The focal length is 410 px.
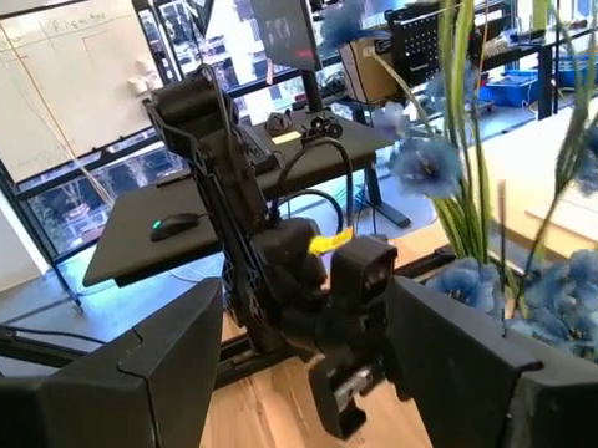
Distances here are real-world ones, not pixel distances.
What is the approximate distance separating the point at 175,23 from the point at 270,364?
117.96 inches

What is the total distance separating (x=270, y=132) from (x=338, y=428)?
3.502ft

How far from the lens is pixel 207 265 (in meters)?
2.699

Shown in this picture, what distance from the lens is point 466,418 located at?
0.238ft

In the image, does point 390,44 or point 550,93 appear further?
point 550,93

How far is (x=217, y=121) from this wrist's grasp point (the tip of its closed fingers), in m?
0.365

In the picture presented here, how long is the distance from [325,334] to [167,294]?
2.423 meters

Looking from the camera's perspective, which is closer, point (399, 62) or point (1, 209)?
point (399, 62)

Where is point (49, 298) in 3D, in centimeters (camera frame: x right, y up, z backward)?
(-186.6, -55.4, -287.5)

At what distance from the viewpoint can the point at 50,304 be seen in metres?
2.795

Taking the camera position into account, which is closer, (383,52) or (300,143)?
(300,143)

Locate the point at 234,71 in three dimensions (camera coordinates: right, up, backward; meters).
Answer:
(-0.555, 1.311, -3.428)

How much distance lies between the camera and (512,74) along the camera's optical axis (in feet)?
12.703

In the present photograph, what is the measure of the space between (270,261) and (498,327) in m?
0.289

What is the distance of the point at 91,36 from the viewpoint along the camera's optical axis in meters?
2.601

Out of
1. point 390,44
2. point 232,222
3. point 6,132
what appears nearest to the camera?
point 232,222

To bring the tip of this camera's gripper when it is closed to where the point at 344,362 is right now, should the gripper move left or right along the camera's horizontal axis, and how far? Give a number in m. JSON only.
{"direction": "right", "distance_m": 0.028}

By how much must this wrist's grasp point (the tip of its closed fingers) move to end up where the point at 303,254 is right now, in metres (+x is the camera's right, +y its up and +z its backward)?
(0.000, -0.009, -0.258)

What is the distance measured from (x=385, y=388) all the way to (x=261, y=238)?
0.938 ft

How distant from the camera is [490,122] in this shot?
362.8 cm

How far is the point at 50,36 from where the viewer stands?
8.153 feet

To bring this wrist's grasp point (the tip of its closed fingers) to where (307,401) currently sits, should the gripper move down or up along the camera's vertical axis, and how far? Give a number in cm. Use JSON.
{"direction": "down", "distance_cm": 22.0}

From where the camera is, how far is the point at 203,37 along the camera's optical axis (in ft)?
9.874

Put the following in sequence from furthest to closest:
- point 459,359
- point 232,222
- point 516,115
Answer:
point 516,115
point 232,222
point 459,359

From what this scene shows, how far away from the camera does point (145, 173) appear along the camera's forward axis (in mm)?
3049

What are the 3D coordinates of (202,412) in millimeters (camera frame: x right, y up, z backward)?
(-21, -40, -84)

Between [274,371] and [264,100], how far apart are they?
3.287 metres
